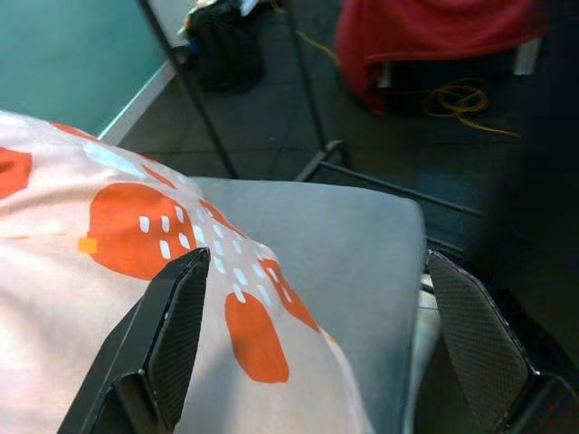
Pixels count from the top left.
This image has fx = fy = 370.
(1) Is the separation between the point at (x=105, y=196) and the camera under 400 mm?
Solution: yes
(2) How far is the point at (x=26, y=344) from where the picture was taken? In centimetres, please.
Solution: 10.8 cm
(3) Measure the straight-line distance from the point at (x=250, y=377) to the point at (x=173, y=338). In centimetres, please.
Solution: 9.5 cm
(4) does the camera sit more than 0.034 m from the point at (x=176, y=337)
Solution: yes
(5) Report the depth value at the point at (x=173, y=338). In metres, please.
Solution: 0.081 m
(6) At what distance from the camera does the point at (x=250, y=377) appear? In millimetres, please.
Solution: 164 mm
